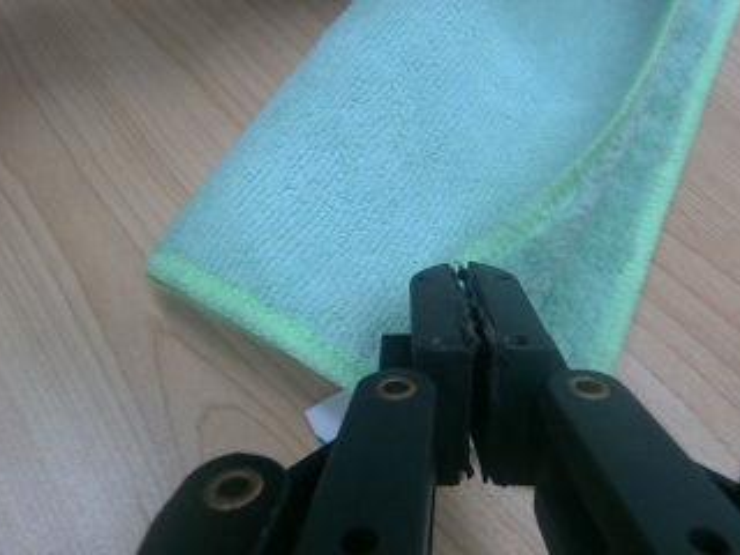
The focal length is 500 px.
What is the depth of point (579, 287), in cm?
13.1
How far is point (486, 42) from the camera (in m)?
0.174
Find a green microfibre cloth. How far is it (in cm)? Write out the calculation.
Position in the image: (472, 132)
Edge pixels: (200, 193), (671, 193)
Apparent size = 671 - 200 = 471 px
True size ≈ 14.2 cm
Depth = focal length * true size / apparent size = 500 * 14.2 / 471 = 15.1 cm
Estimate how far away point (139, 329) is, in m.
0.142
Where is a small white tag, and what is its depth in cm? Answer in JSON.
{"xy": [324, 415], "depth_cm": 12.7}
